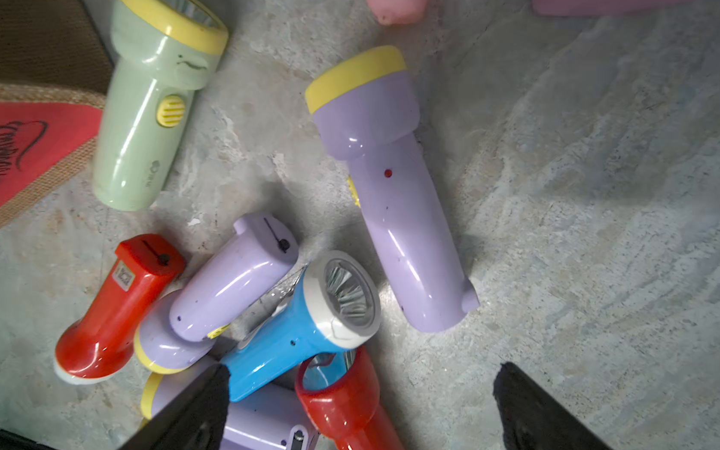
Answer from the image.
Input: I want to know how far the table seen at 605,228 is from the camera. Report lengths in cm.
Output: 14.6 centimeters.
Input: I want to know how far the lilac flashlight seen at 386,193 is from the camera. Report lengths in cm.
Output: 12.8 centimeters from the camera.
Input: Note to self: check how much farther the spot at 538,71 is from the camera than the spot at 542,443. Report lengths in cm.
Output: The spot at 538,71 is farther by 6.1 centimeters.
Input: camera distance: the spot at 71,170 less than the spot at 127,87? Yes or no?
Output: no
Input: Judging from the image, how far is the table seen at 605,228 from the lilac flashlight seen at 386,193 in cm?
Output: It's about 11.2 centimeters.
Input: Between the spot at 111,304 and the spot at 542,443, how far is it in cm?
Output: My estimate is 24.8 centimeters.
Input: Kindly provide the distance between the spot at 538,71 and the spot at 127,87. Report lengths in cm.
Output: Best guess: 20.1 centimeters.
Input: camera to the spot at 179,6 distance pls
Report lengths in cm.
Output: The depth is 13.9 centimeters.
